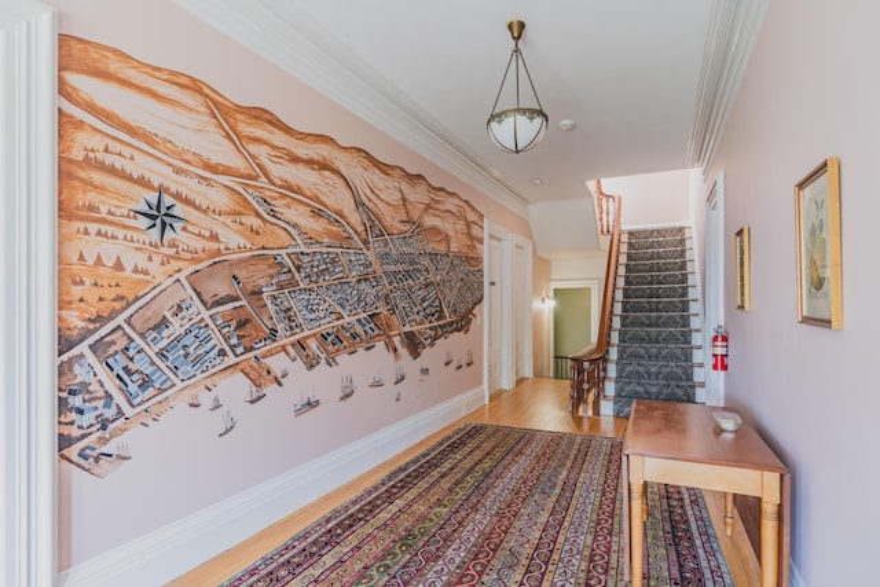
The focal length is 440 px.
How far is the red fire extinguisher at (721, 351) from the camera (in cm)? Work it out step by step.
Edge pixels: (719, 325), (719, 371)
Actual size ≈ 34.7 cm
Apparent size = 371 - 325 = 46 px
Depth = focal length * actual size / apparent size = 440 * 34.7 / 46 = 331.9 cm
